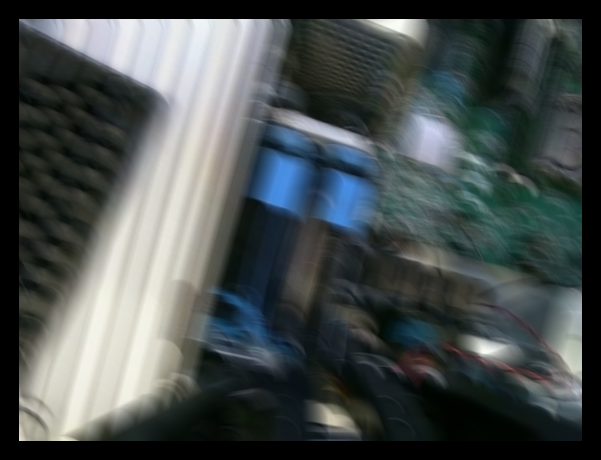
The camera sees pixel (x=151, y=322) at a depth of 32.2 cm.
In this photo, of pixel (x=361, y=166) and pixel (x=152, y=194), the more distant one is pixel (x=152, y=194).
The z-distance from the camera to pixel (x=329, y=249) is 18.5 cm.
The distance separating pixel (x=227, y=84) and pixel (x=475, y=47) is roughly 24.4 cm.
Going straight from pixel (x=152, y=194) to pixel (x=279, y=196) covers 19.3 cm.
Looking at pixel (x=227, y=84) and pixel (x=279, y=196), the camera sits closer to pixel (x=279, y=196).
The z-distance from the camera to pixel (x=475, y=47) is 33.5 cm.
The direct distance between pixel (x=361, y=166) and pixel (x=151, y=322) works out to 25.4 cm.
